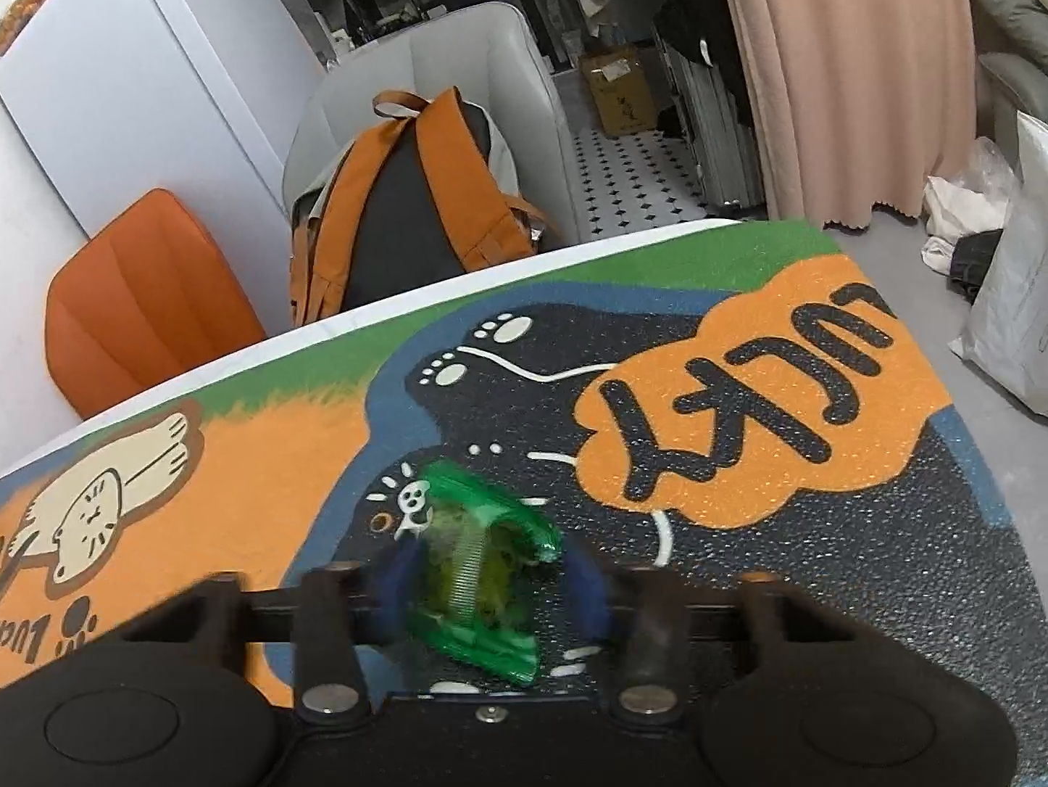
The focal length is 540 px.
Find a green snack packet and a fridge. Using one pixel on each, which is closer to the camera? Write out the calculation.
Green snack packet: pixel (481, 538), depth ≈ 13.6 cm
Fridge: pixel (163, 67), depth ≈ 70.3 cm
Compare the depths: 13.6 < 70.3
Answer: green snack packet
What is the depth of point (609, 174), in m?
2.065
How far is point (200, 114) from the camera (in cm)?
78.0
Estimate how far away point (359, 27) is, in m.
2.194
